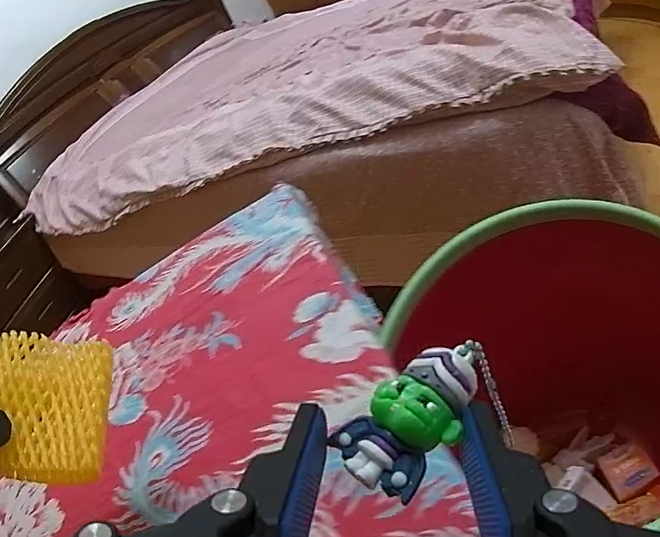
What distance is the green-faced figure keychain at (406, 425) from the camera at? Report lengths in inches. Around 4.3 inches
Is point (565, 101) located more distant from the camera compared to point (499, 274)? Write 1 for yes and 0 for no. 1
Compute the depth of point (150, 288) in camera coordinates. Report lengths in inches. Around 16.9 inches
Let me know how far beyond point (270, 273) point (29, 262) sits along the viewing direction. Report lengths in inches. Around 47.4 inches
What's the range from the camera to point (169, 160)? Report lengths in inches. Around 42.9 inches
